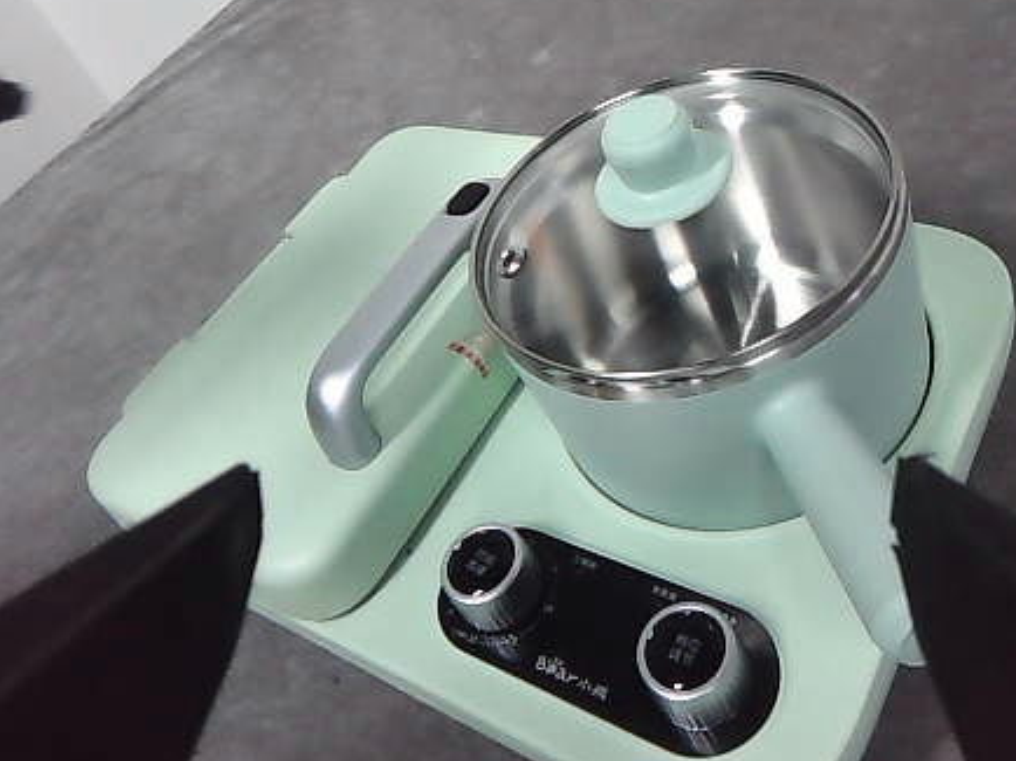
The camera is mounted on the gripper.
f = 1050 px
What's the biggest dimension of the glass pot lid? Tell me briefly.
From one end to the other, the glass pot lid is roughly 15.0cm.
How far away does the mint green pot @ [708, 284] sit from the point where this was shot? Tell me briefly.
The depth of the mint green pot @ [708, 284] is 34.8cm.
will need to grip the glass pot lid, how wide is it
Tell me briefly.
To grasp the glass pot lid, the gripper must open about 10.1cm.
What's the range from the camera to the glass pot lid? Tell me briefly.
From the lens, the glass pot lid is about 34.5cm away.
